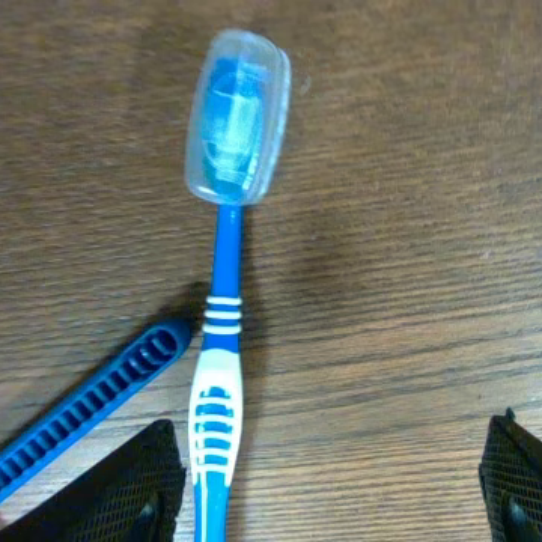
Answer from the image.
the toothbrush at <219, 375> left-right relation to gripper: left
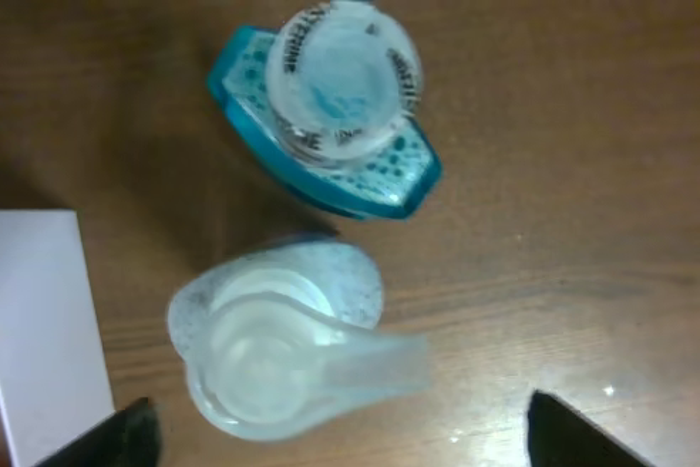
the translucent bottle at <280, 349> left-right relation to gripper: left
